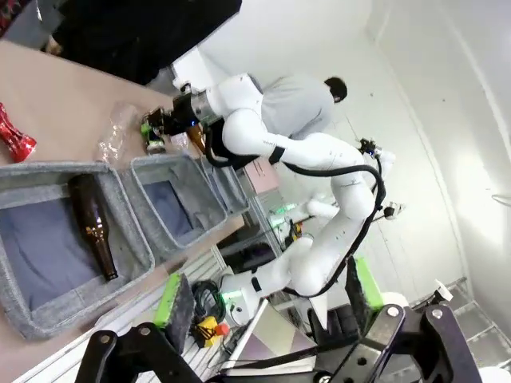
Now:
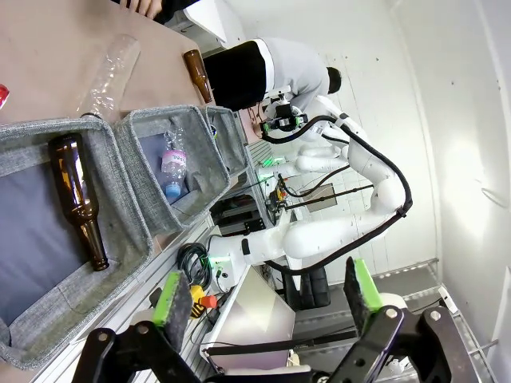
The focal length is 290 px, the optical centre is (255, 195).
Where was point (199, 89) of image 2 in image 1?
[198, 146]
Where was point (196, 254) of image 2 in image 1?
[208, 290]
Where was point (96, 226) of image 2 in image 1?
[107, 245]
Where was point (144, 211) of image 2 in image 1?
[147, 236]
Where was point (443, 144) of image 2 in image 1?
[448, 162]
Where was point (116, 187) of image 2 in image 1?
[123, 215]
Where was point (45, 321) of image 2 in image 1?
[62, 313]
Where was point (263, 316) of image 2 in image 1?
[283, 348]
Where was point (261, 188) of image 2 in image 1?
[275, 234]
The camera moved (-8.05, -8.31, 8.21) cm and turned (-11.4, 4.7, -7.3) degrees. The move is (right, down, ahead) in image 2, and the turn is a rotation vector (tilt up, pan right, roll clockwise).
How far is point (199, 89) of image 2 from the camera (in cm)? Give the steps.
Match in image 1: (198, 146)
Lens distortion: too large to triangulate
Estimated depth ≈ 94.4 cm
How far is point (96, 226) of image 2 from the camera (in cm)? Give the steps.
Match in image 1: (107, 245)
Lens distortion: too large to triangulate
Estimated depth ≈ 36.1 cm
